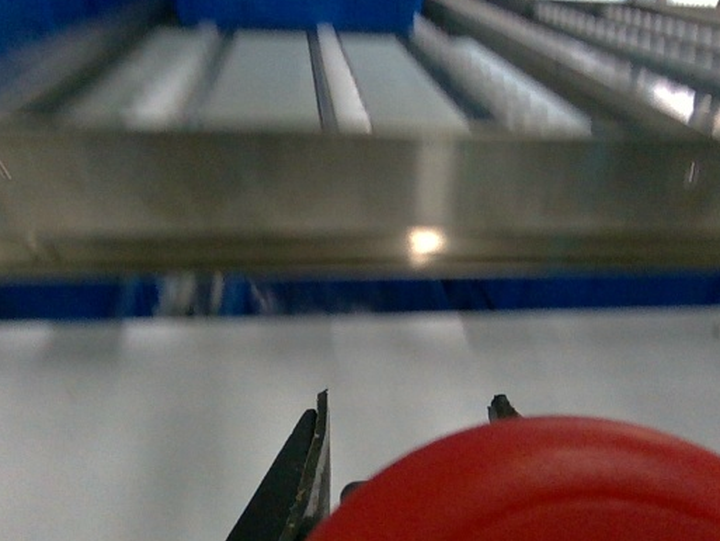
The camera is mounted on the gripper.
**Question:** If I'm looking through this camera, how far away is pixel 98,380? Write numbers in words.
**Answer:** Forty centimetres.

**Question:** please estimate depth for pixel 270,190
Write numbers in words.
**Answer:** Thirty-four centimetres.

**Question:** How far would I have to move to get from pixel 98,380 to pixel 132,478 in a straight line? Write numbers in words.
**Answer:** Nine centimetres.

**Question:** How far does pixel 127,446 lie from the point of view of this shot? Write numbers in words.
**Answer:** Thirty-six centimetres.

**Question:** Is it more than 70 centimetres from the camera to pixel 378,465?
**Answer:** No.

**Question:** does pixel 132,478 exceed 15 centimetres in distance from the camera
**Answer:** Yes.

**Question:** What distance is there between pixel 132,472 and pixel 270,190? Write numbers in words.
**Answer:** Nineteen centimetres.

